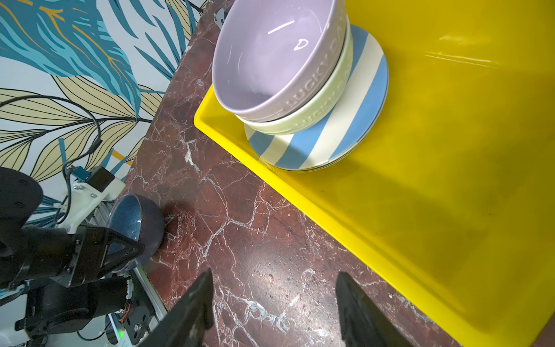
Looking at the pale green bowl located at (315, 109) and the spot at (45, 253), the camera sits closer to the pale green bowl located at (315, 109).
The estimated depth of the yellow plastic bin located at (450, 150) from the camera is 21.3 centimetres.
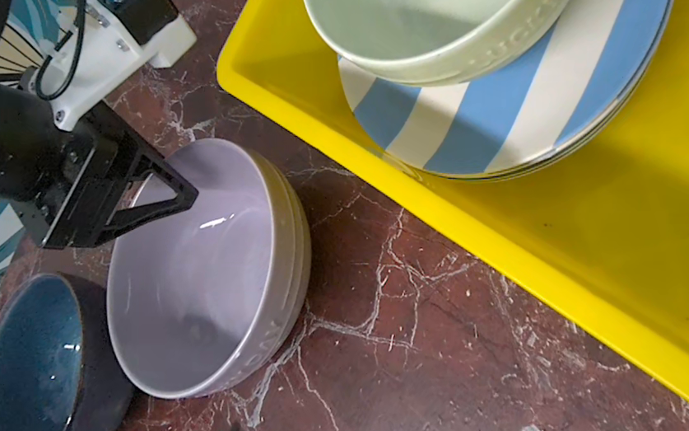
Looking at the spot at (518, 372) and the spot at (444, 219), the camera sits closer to the spot at (444, 219).
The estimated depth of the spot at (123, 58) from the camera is 32.4 centimetres.
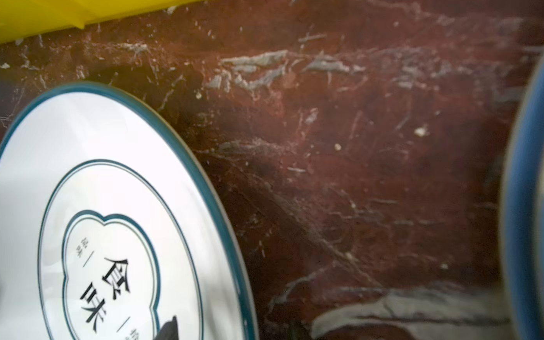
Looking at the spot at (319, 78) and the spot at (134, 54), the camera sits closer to the spot at (319, 78).
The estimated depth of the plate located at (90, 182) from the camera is 12.9 centimetres.
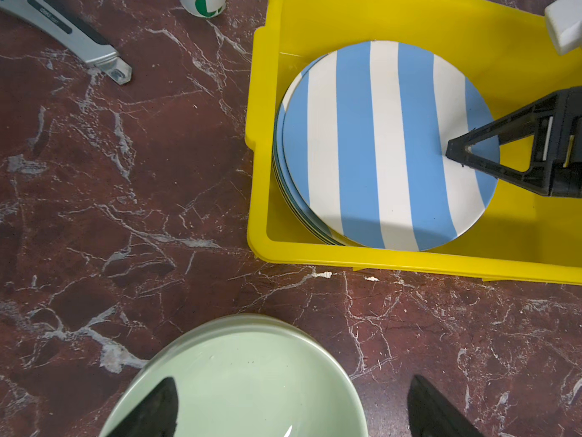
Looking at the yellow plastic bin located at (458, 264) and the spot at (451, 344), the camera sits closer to the yellow plastic bin located at (458, 264).
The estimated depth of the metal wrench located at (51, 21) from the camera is 27.9 centimetres.
